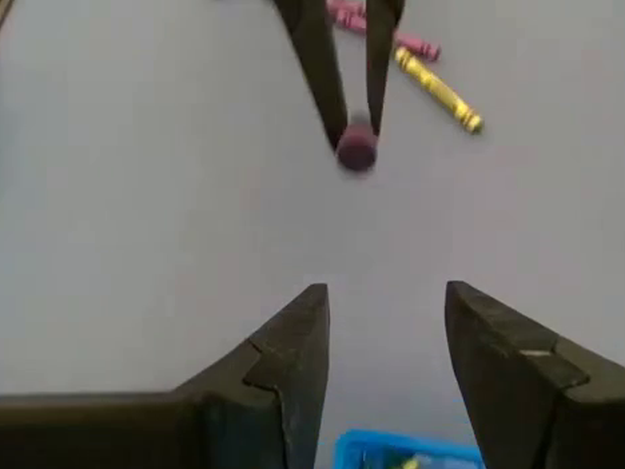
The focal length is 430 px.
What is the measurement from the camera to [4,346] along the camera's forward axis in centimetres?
28.4

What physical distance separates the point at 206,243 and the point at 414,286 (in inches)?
5.30

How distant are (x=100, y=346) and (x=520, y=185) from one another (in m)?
0.28

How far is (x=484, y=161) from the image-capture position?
0.28 m

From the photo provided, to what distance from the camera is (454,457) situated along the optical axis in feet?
0.62

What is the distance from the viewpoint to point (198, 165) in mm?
301

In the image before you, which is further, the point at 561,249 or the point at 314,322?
the point at 561,249

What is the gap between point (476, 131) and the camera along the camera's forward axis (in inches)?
11.06

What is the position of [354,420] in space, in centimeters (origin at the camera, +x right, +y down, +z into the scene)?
(2.4, 10.6, 24.6)

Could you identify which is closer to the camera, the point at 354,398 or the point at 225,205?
the point at 354,398

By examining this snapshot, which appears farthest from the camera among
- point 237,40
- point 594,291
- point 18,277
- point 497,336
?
point 237,40

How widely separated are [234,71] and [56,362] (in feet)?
0.74

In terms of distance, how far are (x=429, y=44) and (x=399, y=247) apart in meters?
0.14

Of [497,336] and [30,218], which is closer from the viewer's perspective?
[497,336]

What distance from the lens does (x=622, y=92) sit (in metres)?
0.27

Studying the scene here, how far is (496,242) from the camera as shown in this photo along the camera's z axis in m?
0.26

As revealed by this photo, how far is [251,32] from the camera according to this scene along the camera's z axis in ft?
1.06

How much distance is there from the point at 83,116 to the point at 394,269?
0.809 feet

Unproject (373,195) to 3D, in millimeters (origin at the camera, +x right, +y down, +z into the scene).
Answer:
(40, -25, 279)

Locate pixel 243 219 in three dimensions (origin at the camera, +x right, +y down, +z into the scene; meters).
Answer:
(-0.044, -0.010, 0.287)

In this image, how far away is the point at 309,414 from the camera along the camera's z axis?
7.9 cm

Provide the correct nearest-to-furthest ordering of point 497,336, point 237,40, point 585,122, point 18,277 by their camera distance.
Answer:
point 497,336
point 585,122
point 18,277
point 237,40

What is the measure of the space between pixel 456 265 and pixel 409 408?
8.8 cm
